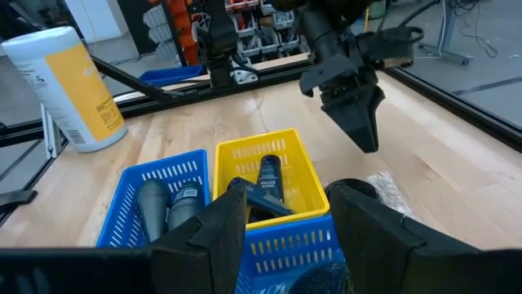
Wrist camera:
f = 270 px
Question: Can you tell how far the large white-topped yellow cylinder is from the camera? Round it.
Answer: About 45 cm.

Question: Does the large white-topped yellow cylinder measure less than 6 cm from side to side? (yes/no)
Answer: no

